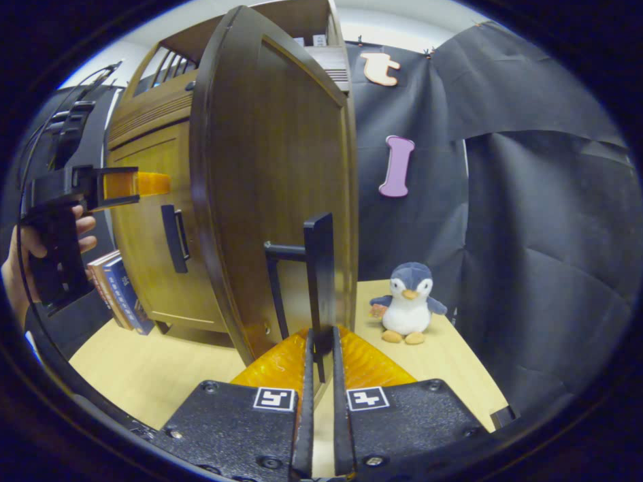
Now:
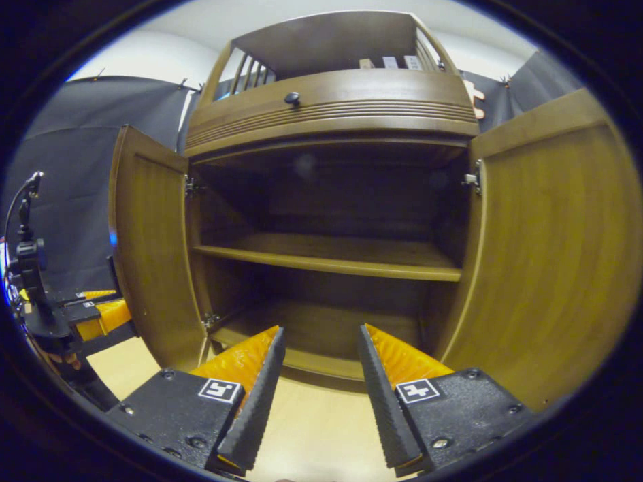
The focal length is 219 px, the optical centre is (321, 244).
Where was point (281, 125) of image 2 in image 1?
[182, 109]
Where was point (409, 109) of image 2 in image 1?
hidden
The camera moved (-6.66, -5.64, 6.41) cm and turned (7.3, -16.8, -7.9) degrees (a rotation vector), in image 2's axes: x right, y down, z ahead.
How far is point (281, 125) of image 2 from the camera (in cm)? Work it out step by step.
Match in image 1: (182, 109)
Lens distortion: too large to triangulate
Depth by eye ≈ 32.1 cm
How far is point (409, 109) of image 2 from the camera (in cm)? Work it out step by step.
Match in image 1: hidden, so can't triangulate
Depth by eye ≈ 25.5 cm
